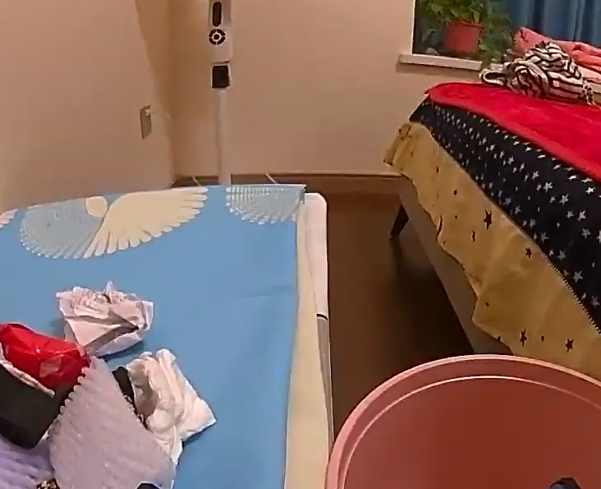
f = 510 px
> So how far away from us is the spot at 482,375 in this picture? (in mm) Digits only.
349
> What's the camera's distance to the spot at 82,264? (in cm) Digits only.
51.7
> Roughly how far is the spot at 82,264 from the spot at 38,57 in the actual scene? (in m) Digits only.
0.492
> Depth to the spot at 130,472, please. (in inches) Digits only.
6.9
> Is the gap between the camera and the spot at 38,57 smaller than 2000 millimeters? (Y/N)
Y
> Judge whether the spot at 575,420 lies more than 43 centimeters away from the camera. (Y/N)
N
